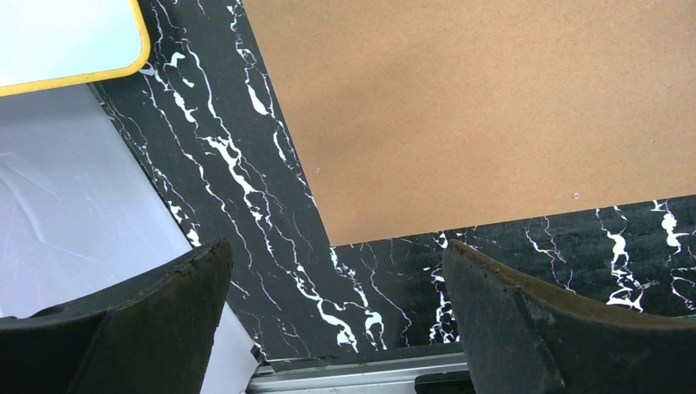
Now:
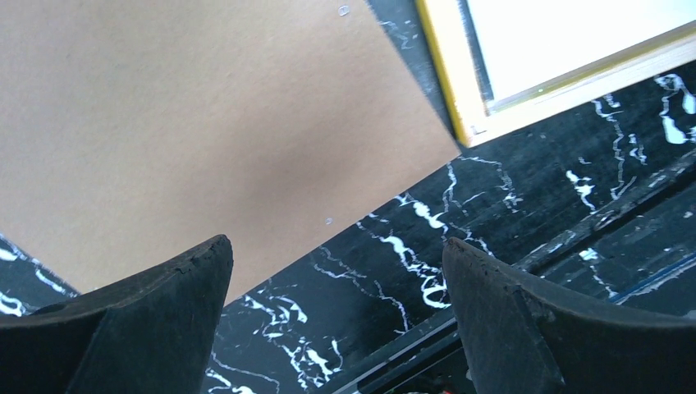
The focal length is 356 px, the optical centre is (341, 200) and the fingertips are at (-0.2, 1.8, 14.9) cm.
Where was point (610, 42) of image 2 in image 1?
out of view
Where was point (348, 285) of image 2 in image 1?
[544, 262]
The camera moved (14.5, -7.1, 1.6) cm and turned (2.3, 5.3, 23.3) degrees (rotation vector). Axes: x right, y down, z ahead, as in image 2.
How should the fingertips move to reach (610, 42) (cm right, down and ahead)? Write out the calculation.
Match in image 1: out of view, so can't triangulate
Depth ≈ 19.3 cm
Right of the camera ≈ 14.8 cm
Down from the camera ≈ -8.7 cm
From the fingertips = (right, down, depth) − fingertips = (14.8, -8.7, 19.3) − (-0.2, 1.8, 14.9) = (15.0, -10.5, 4.4) cm
Between the fingers? no
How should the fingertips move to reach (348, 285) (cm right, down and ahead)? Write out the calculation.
Match in image 1: (544, 262)
Lens distortion: small
With the camera's turn undone = (544, 262) rotated by (-2.3, -5.3, -23.3) degrees = (514, 198)
Disparity in x = 514 − 348 = 166 px
Pixels from centre = 514 − 341 = 173 px
Depth = (focal length × move right − pixels from centre × move ahead) ÷ disparity = (356 × 14.5 − 173 × 1.6) ÷ 166 = (5162 − 276.8) ÷ 166 = 4885.2 ÷ 166 = 29.4 cm
Right of the camera = (x − centre x) × depth ÷ focal length = (348 − 341) × 29.4 ÷ 356 = 0.6 cm
Down from the camera = (y − centre y) × depth ÷ focal length = (285 − 200) × 29.4 ÷ 356 = 7.0 cm
From the fingertips = (right, down, depth) − fingertips = (0.6, 7.0, 29.4) − (-0.2, 1.8, 14.9) = (0.8, 5.2, 14.5) cm
Between the fingers? no
